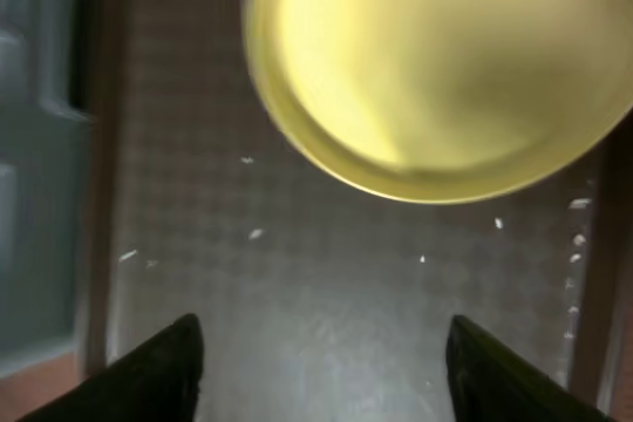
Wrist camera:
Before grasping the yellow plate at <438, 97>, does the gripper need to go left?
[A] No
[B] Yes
[A]
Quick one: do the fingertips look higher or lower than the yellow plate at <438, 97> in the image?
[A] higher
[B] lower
[B]
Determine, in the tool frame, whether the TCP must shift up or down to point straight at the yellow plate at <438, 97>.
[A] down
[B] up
[B]
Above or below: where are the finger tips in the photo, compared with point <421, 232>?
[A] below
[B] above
[A]
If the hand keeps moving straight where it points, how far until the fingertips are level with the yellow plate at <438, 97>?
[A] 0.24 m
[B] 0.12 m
[B]
